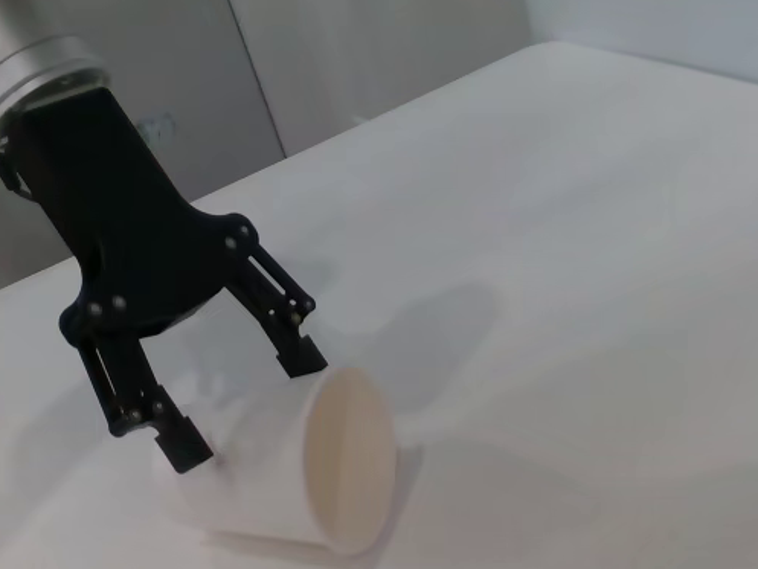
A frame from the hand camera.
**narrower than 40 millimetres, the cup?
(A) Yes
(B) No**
(B) No

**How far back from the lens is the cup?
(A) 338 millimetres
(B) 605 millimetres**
(A) 338 millimetres

